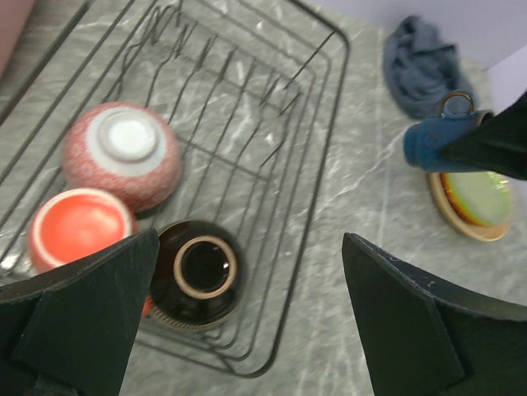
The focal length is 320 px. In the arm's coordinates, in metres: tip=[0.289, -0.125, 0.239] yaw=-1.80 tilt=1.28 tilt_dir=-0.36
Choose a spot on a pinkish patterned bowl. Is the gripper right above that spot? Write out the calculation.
Pinkish patterned bowl: at (121, 152)
Going straight down, the gripper lands at: (185, 275)
Offset right in the image ≈ -0.067 m
Offset up in the image ≈ 0.101 m
Image right, in the arm's axes = (cos(yaw), sin(yaw)) = (cos(-1.80), sin(-1.80)) = (-0.227, -0.974)
Image up, in the arm's axes = (-sin(yaw), cos(yaw)) = (0.974, -0.227)
Move = offset right · image right + offset up · image up = -0.067 · (-0.227, -0.974) + 0.101 · (0.974, -0.227) = (0.114, 0.042) m
New position = tip + move = (0.289, -0.125) + (0.114, 0.042) = (0.403, -0.083) m
Length of the move = √(0.114² + 0.042²) = 0.121 m
Lined up (within 0.02 m)? 0.121 ≥ 0.02, so no
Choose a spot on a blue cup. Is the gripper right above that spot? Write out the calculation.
Blue cup: at (425, 138)
Going straight down, the gripper lands at: (185, 275)
Offset right in the image ≈ 0.232 m
Offset up in the image ≈ 0.156 m
Image right, in the arm's axes = (cos(yaw), sin(yaw)) = (cos(-1.80), sin(-1.80)) = (-0.227, -0.974)
Image up, in the arm's axes = (-sin(yaw), cos(yaw)) = (0.974, -0.227)
Move = offset right · image right + offset up · image up = 0.232 · (-0.227, -0.974) + 0.156 · (0.974, -0.227) = (0.099, -0.261) m
New position = tip + move = (0.289, -0.125) + (0.099, -0.261) = (0.388, -0.386) m
Length of the move = √(0.099² + (-0.261)²) = 0.279 m
Lined up (within 0.02 m)? 0.279 ≥ 0.02, so no
